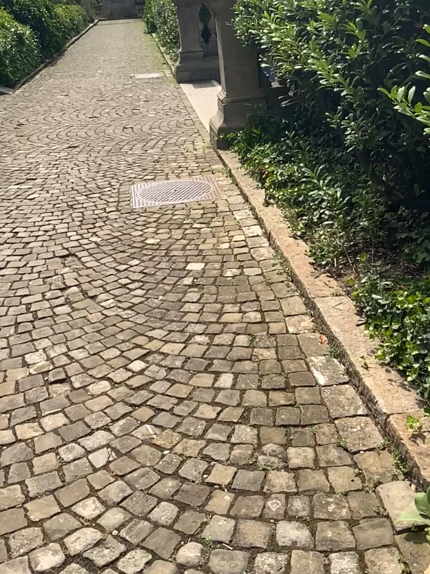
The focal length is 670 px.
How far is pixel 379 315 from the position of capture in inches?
107

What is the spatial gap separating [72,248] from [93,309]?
0.96m

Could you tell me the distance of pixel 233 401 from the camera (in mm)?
2531

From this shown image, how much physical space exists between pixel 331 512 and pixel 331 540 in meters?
0.11

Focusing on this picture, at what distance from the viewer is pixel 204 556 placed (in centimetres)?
187

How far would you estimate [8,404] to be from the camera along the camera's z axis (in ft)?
8.53

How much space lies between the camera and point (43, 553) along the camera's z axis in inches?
75.1

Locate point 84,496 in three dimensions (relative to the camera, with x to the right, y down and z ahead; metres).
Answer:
(-0.40, 0.64, 2.11)

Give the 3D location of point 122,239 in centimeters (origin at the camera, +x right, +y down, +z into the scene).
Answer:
(-59, -30, 428)

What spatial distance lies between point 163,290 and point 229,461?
1.41 m

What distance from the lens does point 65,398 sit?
2617 mm

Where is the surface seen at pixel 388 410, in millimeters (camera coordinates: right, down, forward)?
(575, 408, 2285)

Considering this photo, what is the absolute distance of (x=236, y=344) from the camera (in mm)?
2923

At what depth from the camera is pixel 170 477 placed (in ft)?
7.13

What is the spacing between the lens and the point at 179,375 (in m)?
2.72
